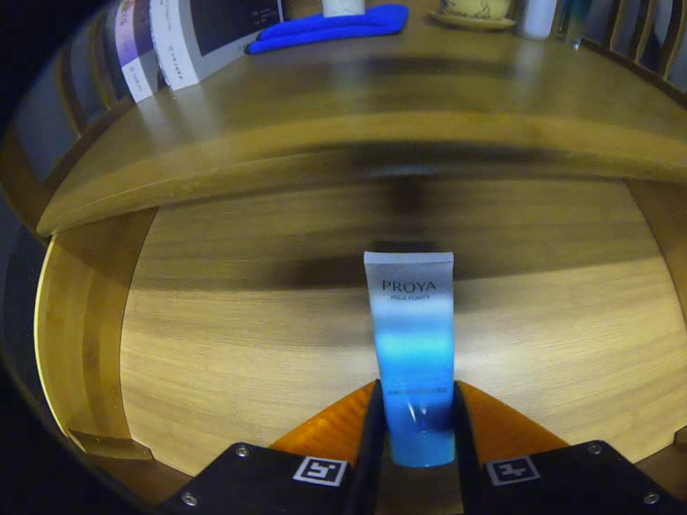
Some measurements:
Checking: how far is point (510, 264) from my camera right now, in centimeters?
17.7
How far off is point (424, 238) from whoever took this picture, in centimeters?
19.8
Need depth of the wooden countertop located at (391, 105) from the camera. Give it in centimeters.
11.0
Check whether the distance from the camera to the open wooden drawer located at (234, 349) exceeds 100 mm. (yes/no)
Yes
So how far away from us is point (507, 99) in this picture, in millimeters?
105
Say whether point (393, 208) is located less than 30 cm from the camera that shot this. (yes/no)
Yes
